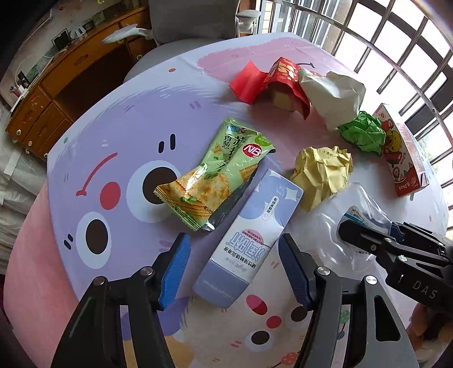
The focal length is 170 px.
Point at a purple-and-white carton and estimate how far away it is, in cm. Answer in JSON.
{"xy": [238, 257], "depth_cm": 12.3}
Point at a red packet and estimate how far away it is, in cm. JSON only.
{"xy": [250, 82], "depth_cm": 19.7}
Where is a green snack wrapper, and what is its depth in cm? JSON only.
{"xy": [364, 132], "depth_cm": 16.1}
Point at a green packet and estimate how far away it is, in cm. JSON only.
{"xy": [238, 147], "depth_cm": 16.9}
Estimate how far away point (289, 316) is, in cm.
13.9
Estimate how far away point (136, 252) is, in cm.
15.5
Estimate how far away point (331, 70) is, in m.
0.256
